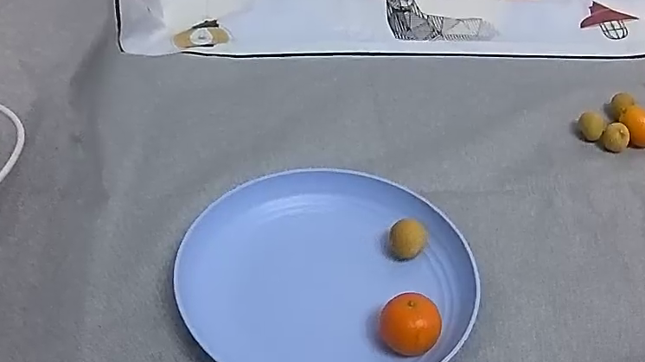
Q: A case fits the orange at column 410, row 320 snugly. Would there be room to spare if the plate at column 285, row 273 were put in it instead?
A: no
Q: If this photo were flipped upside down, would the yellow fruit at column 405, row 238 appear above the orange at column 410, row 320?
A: no
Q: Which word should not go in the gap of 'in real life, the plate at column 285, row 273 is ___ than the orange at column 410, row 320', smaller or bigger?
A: smaller
